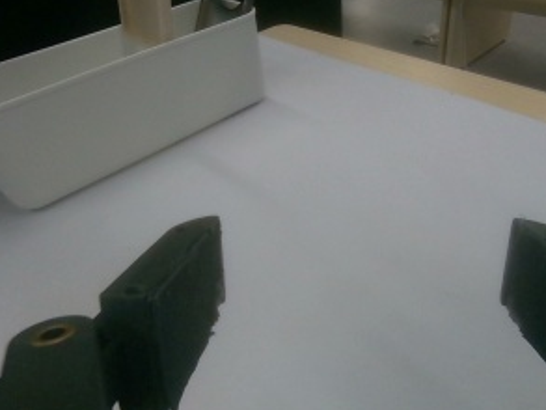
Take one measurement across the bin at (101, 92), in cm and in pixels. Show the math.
Actual span ≈ 13.4 cm
Edges: (79, 38), (140, 159)
Span in the image = √((140 - 79)² + (159 - 38)²) = 136 px
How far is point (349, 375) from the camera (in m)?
0.221
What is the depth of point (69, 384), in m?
0.052
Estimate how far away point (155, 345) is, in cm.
6.6
